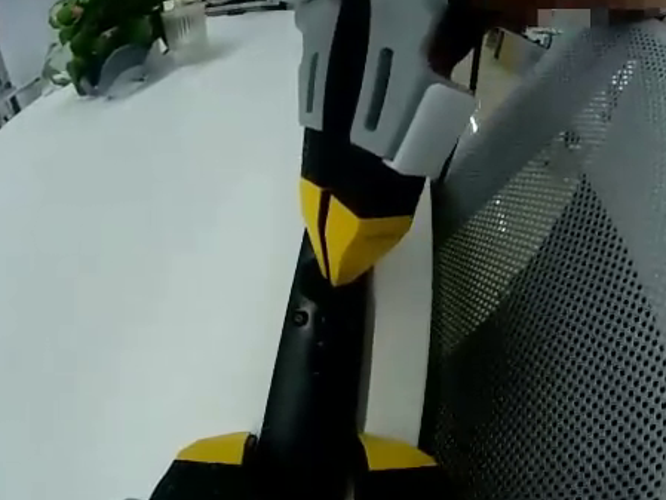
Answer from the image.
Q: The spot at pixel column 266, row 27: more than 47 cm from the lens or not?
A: yes
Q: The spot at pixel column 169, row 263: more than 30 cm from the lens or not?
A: no
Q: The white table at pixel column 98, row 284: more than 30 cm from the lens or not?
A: no
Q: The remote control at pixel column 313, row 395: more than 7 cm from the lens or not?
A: yes
